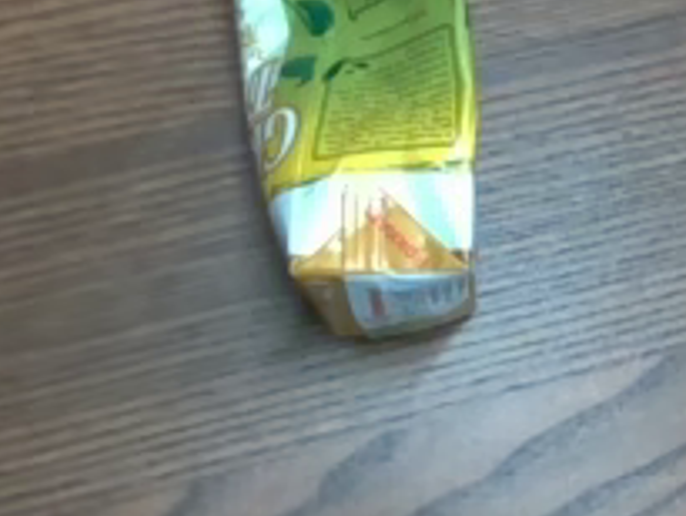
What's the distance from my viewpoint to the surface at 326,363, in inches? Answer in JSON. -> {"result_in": 10.7}
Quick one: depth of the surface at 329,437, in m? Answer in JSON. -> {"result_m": 0.268}
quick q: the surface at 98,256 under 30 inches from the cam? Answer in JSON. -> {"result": true}
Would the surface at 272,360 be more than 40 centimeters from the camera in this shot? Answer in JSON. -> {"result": false}
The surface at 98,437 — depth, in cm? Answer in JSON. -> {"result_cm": 27.2}
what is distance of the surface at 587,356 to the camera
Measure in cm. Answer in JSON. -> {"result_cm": 26.9}
